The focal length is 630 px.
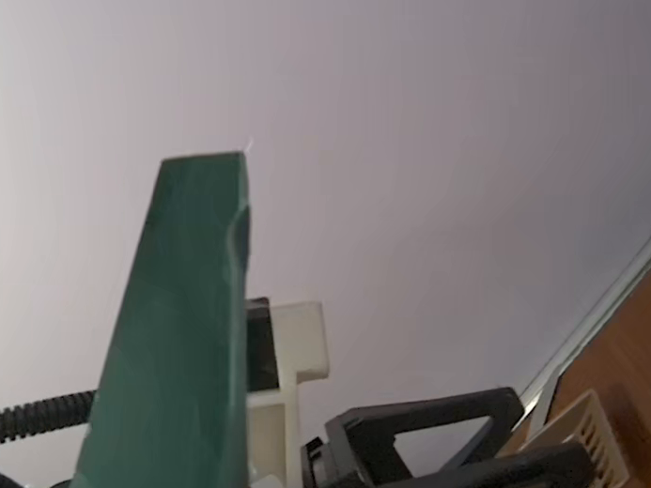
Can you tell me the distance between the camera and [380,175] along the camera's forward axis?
0.590m

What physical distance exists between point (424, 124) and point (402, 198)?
0.061 m

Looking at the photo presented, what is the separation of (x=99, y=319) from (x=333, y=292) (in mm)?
234

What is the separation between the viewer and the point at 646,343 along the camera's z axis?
2.041 ft

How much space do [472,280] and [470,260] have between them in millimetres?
20

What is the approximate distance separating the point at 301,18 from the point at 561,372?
41.5 cm

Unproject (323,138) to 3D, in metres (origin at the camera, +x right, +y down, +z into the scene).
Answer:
(-0.007, -0.082, 0.571)

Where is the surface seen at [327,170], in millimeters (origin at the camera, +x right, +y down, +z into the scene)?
(-3, -58, 582)

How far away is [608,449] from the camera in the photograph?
1.913 feet

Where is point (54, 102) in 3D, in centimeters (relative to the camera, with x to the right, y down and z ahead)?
(-23.3, -11.3, 52.7)

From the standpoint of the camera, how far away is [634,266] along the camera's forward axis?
665mm

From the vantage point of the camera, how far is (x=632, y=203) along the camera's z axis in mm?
647

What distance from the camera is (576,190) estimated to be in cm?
63.1

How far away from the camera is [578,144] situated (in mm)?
613

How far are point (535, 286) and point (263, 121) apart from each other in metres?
0.305

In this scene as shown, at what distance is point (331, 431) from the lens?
10.21 inches

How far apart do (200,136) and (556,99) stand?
0.975ft

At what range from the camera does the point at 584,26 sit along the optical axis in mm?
574
